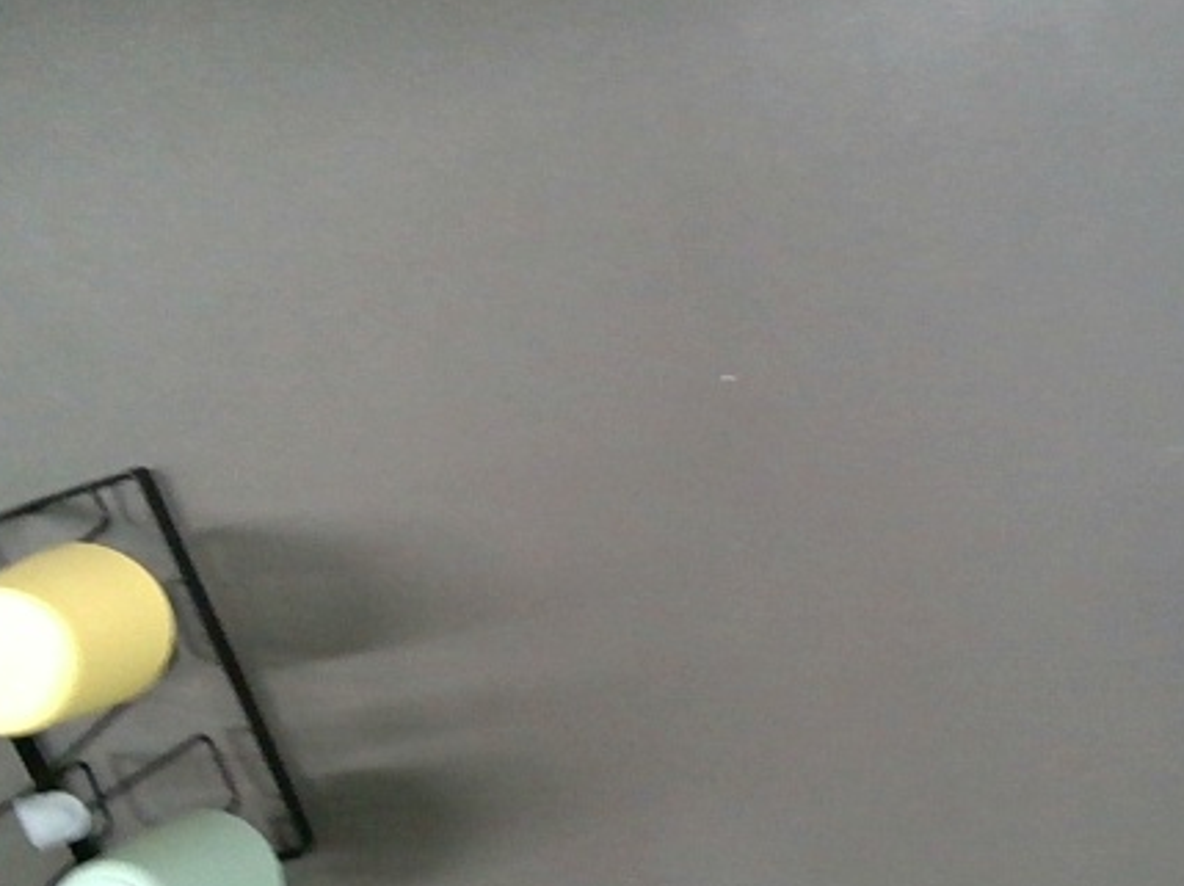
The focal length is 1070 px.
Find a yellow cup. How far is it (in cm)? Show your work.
Pixel: (53, 638)
Opposite edges: (13, 563), (75, 717)
Size in pixels = √((75 − 13)² + (717 − 563)²) = 166 px
Actual size ≈ 6.8 cm
Distance from the camera = focal length × actual size / size in pixels = 1070 × 6.8 / 166 = 43.8 cm
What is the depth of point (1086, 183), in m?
0.483
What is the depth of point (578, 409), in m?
0.520
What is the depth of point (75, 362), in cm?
51.7
